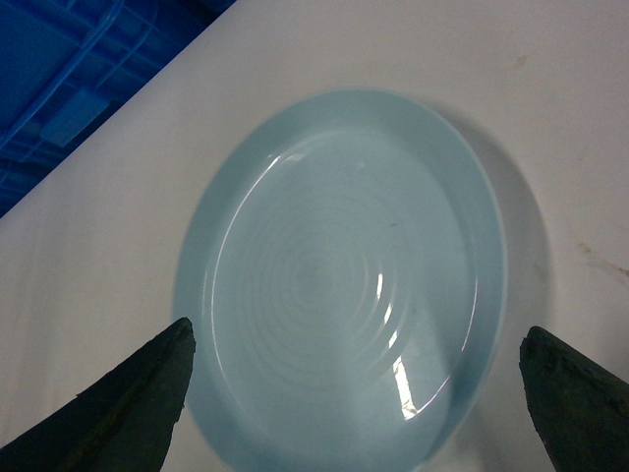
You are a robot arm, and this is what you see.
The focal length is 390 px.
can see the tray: Y.
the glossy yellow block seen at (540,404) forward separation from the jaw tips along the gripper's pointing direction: Not visible.
